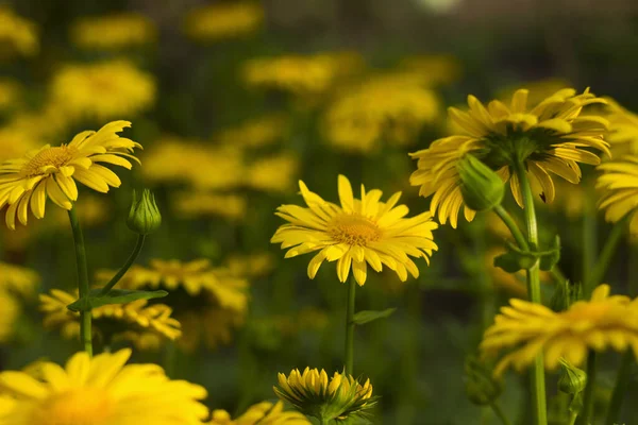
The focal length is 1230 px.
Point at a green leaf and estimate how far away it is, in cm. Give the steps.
Pixel: (113, 298)
Edge pixels: (67, 306), (167, 292)
Span in the image = sqrt((167 - 67)^2 + (306 - 292)^2) = 101 px
Real span: about 2.9 cm
Depth = focal length * real span / span in the image = 1230 * 2.9 / 101 = 35.3 cm
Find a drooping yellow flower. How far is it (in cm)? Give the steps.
Pixel: (513, 148)
Edge pixels: (410, 180), (606, 120)
Span in the image = sqrt((606 - 410)^2 + (180 - 120)^2) = 205 px
Real span: about 6.1 cm
Depth = focal length * real span / span in the image = 1230 * 6.1 / 205 = 36.6 cm
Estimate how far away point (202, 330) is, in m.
0.50
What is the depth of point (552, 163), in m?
0.38
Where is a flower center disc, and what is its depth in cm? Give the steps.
Pixel: (354, 230)
Edge pixels: (329, 226), (380, 233)
Span in the image = sqrt((380 - 329)^2 + (233 - 226)^2) = 51 px
Real span: about 1.6 cm
Depth = focal length * real span / span in the image = 1230 * 1.6 / 51 = 38.6 cm
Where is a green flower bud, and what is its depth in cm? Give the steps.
Pixel: (480, 184)
Edge pixels: (464, 156), (492, 207)
Span in the image = sqrt((492 - 464)^2 + (207 - 156)^2) = 58 px
Real span: about 1.6 cm
Depth = focal length * real span / span in the image = 1230 * 1.6 / 58 = 33.9 cm
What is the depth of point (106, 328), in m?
0.42
